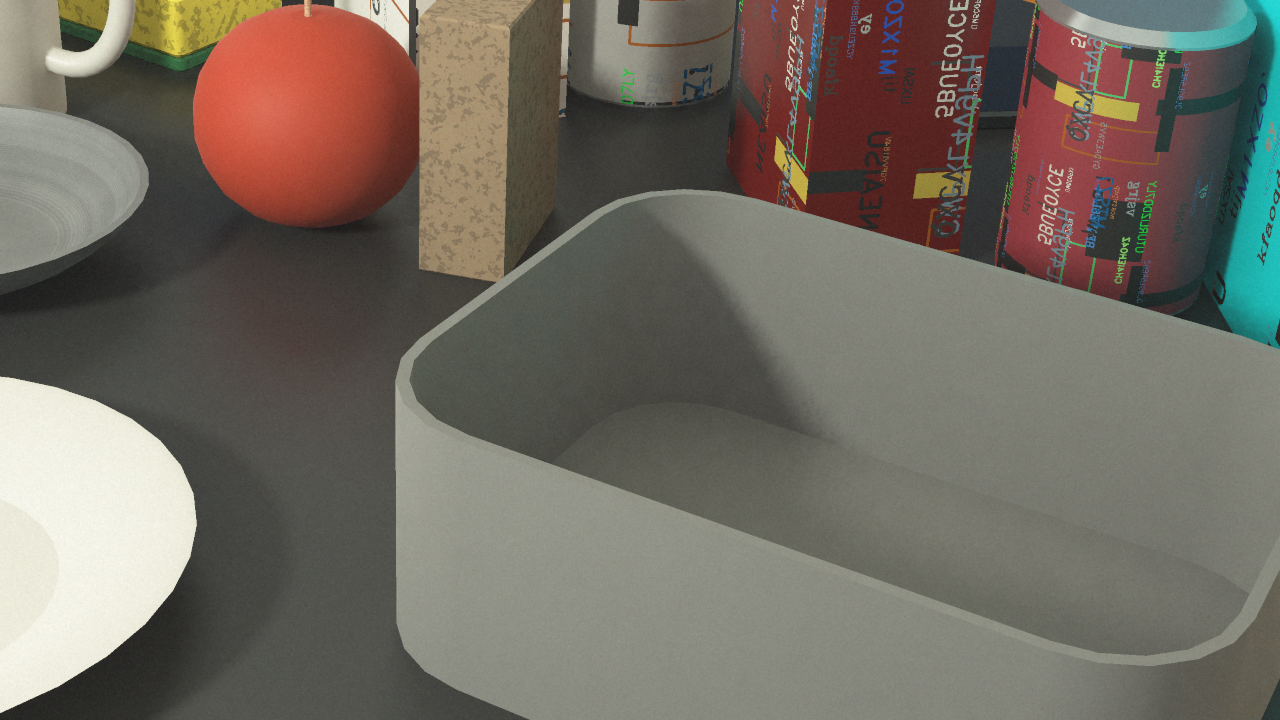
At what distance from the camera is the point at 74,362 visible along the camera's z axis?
672mm

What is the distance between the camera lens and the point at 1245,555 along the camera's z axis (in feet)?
1.935

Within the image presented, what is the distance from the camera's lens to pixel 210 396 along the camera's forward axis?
2.162ft

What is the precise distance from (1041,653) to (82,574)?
26.4 cm

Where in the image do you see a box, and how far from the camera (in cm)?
(487, 132), 70.6 cm

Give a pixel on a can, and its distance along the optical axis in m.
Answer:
(1124, 145), 0.694 m

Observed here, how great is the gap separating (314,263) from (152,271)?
0.056m

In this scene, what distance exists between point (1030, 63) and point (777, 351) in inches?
5.97

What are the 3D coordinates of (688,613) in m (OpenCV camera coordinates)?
(0.011, 0.060, 0.490)

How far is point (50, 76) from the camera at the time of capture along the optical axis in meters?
0.817

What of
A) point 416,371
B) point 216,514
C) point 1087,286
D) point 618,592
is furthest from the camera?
point 1087,286

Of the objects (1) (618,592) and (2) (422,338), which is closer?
(1) (618,592)

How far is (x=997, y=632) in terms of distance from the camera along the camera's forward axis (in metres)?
0.449

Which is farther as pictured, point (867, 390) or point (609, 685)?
point (867, 390)

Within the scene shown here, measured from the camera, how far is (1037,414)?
0.609m

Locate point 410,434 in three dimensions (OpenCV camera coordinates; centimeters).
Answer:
(-5.7, 1.9, 51.7)

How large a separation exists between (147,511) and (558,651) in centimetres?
13.4

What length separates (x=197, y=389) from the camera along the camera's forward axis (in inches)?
26.07

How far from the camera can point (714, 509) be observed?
0.614 metres
